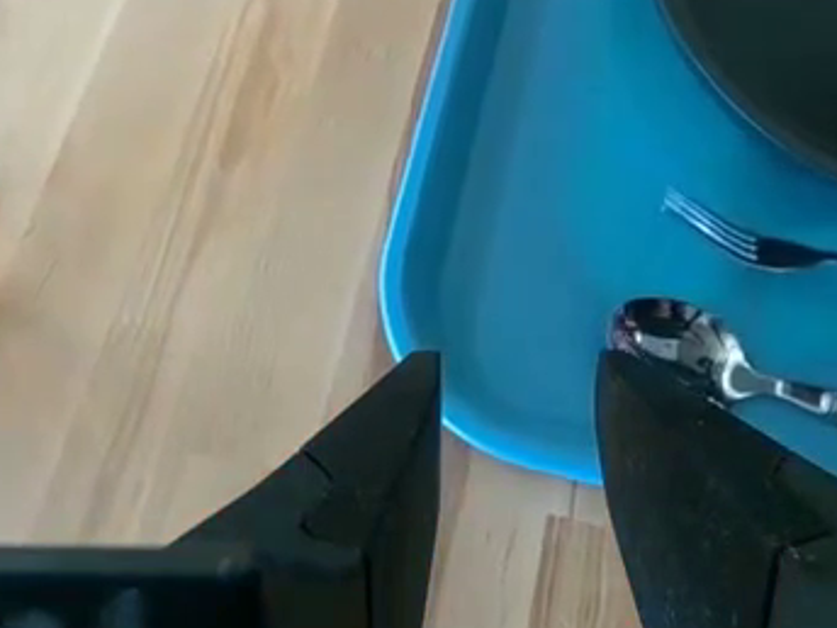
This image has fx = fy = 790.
### how far forward must the claw go to be level with the tray at pixel <573, 122>
In cm, please. Round it.
About 24cm, forward only.

### I need to know whether the spoon at pixel <663, 332> is less than 39cm from the hand's fingertips. True or false?
true

### Right or left: which way to slide the gripper toward the tray at pixel <573, 122>?
I'd say right.

